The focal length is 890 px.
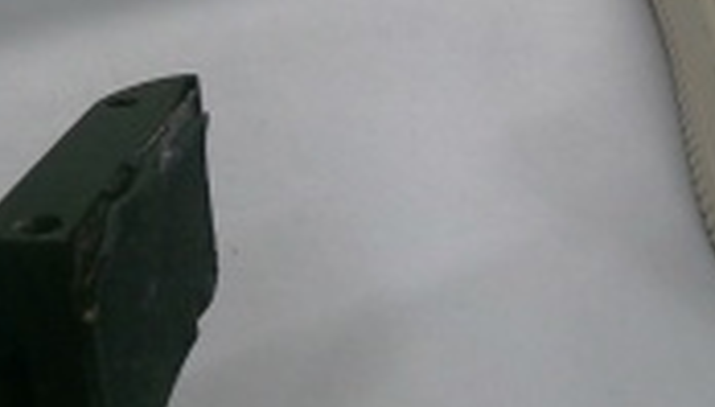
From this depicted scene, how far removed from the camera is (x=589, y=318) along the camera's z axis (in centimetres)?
14.8

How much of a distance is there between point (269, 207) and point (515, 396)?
0.05 meters

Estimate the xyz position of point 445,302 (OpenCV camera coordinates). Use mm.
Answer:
(15, 16, 145)

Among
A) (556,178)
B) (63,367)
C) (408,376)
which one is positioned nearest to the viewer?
(63,367)

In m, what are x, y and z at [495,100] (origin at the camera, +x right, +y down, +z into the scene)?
(0.026, -0.019, 0.165)

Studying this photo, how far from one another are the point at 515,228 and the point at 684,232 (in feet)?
0.11

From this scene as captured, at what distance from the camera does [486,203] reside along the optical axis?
6.10 inches

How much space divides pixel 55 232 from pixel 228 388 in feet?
0.21

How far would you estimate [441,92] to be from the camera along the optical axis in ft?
0.54

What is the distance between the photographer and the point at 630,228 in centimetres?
15.7

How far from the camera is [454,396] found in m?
0.14

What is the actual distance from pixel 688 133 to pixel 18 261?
13.0 cm

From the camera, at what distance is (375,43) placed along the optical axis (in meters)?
0.17

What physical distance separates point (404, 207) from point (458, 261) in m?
0.01

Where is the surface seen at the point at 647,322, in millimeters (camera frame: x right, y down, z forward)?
(49, 20, 149)

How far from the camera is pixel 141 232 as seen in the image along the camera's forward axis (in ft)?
0.28

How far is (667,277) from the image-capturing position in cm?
15.4

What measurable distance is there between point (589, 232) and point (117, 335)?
9.8cm

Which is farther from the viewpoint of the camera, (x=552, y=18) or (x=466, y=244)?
(x=552, y=18)

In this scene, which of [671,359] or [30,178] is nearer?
[30,178]

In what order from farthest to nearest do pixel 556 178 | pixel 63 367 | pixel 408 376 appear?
pixel 556 178
pixel 408 376
pixel 63 367

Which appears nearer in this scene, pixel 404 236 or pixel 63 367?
pixel 63 367

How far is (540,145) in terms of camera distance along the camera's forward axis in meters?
0.16
